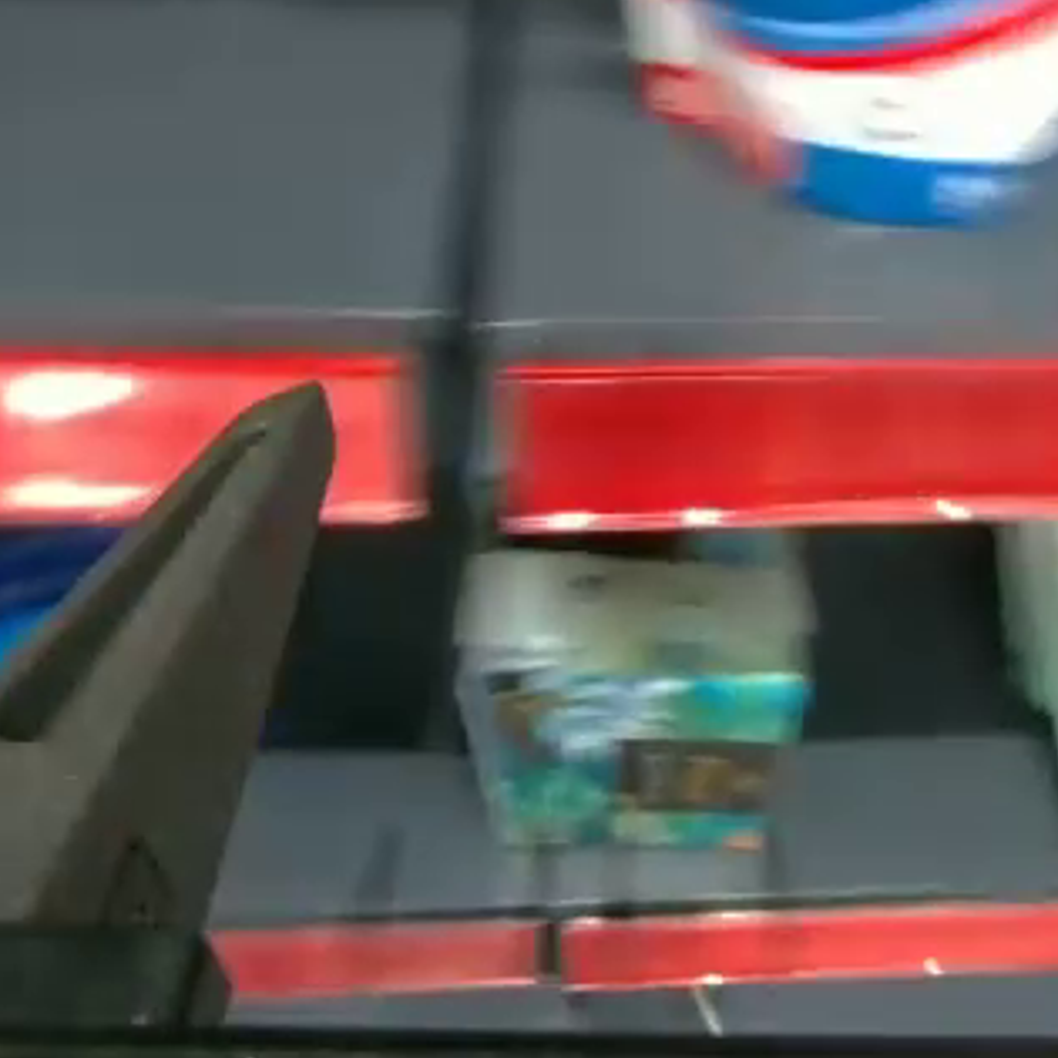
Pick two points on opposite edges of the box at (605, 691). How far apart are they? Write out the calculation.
Actual span ≈ 13.5 cm
Edge pixels: (458, 691), (807, 691)
Span in the image = 807 − 458 = 349 px
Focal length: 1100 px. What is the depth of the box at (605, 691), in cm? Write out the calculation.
Distance from the camera = focal length × actual span ÷ span in the image = 1100 × 13.5 ÷ 349 = 42.6 cm
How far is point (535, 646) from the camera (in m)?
0.41
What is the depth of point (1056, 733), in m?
0.60
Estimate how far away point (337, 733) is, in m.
0.59
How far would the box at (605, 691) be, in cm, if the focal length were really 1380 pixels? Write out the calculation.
Distance from the camera = focal length × actual span ÷ span in the image = 1380 × 13.5 ÷ 349 = 53.4 cm
